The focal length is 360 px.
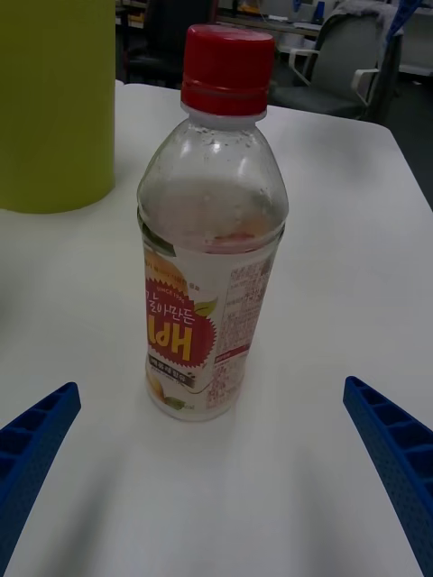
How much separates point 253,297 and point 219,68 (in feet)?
0.319

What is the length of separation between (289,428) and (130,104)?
674 millimetres

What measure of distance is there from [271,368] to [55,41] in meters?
0.319

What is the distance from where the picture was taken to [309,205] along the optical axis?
1.543 ft

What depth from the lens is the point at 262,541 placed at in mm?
192

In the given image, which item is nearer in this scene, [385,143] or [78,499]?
[78,499]

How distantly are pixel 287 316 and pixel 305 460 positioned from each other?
12.5 centimetres

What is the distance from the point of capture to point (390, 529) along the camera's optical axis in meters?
0.202

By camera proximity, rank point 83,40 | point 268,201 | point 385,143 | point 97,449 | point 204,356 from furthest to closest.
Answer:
point 385,143
point 83,40
point 97,449
point 204,356
point 268,201

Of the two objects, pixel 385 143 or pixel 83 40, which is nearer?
pixel 83 40

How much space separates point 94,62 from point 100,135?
70mm

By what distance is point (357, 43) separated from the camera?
2105 millimetres

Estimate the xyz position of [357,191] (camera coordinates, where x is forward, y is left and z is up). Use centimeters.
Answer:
(51.5, -20.8, 14.4)

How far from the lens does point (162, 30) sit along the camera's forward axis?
2.117 m

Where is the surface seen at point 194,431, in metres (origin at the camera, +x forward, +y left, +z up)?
(0.233, 0.014, -0.093)

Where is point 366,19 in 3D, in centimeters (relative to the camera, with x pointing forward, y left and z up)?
(202.7, -87.3, 156.6)

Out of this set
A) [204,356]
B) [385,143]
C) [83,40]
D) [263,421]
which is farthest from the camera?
[385,143]

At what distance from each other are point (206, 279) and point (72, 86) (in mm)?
280

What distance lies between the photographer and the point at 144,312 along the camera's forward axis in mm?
303

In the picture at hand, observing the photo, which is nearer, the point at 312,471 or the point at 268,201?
the point at 268,201

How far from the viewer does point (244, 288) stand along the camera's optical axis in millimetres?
163

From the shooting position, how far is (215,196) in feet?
0.434

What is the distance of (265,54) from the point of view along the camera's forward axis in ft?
0.376
